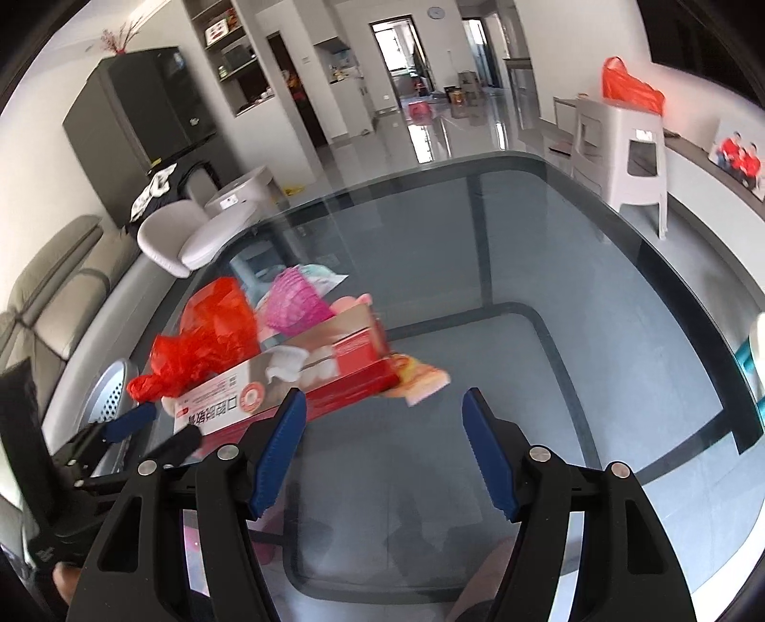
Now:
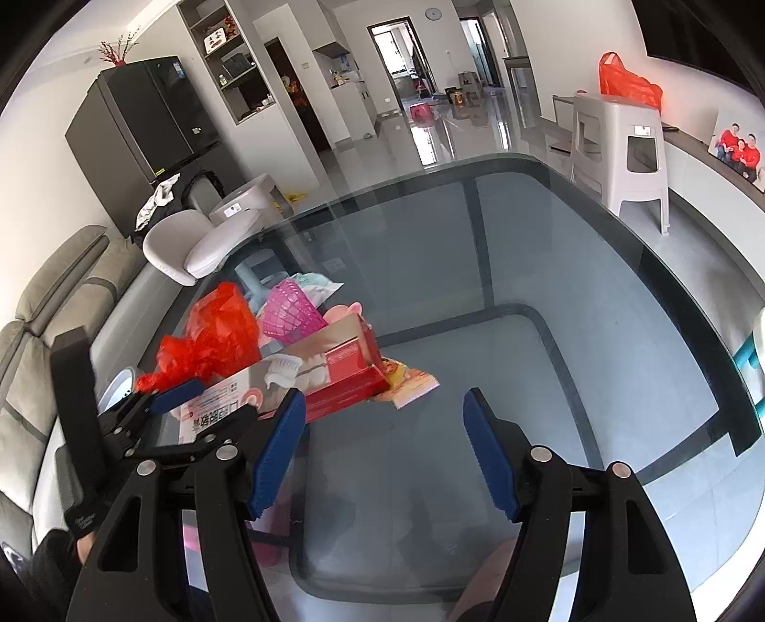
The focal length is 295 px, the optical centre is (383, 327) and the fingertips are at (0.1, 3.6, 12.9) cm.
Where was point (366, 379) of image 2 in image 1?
[376, 373]
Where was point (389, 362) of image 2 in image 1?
[399, 356]
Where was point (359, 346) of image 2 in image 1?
[370, 337]
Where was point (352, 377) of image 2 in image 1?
[362, 371]
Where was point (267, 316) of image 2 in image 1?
[270, 307]
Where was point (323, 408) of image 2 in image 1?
[330, 404]
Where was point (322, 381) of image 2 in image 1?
[330, 375]
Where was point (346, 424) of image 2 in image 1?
[345, 423]
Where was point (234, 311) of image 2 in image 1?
[233, 307]
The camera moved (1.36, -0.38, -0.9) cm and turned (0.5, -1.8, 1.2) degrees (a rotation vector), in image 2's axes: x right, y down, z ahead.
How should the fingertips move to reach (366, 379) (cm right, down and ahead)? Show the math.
Match in image 1: (376, 373)
Lens distortion: small
Corrected for the turn = (376, 373) rotated by (-0.5, 1.8, -1.2) degrees = (386, 376)
Shift in x = 386 − 366 = 20 px
Pixels from centre = 386 − 383 = 3 px
Depth = (focal length × move right − pixels from centre × move ahead) / shift = (295 × 1.36 − 3 × (-0.9)) / 20 = (401.2 − (-2.7)) / 20 = 403.9 / 20 = 20.2 cm
Right of the camera = (x − centre x) × depth / focal length = (366 − 383) × 20.2 / 295 = -1.2 cm
Down from the camera = (y − centre y) × depth / focal length = (379 − 327) × 20.2 / 295 = 3.6 cm
From the fingertips = (right, down, depth) − fingertips = (-1.2, 3.6, 20.2) − (0.1, 3.6, 12.9) = (-1.3, 0.0, 7.3) cm
Between the fingers? no
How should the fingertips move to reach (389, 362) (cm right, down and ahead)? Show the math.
Match in image 1: (399, 356)
Lens distortion: small
Corrected for the turn = (399, 356) rotated by (-0.5, 1.8, -1.2) degrees = (409, 358)
Shift in x = 409 − 389 = 20 px
Pixels from centre = 409 − 383 = 26 px
Depth = (focal length × move right − pixels from centre × move ahead) / shift = (295 × 1.36 − 26 × (-0.9)) / 20 = (401.2 − (-23.4)) / 20 = 424.6 / 20 = 21.2 cm
Right of the camera = (x − centre x) × depth / focal length = (389 − 383) × 21.2 / 295 = 0.4 cm
Down from the camera = (y − centre y) × depth / focal length = (362 − 327) × 21.2 / 295 = 2.5 cm
From the fingertips = (right, down, depth) − fingertips = (0.4, 2.5, 21.2) − (0.1, 3.6, 12.9) = (0.3, -1.1, 8.3) cm
Between the fingers? no
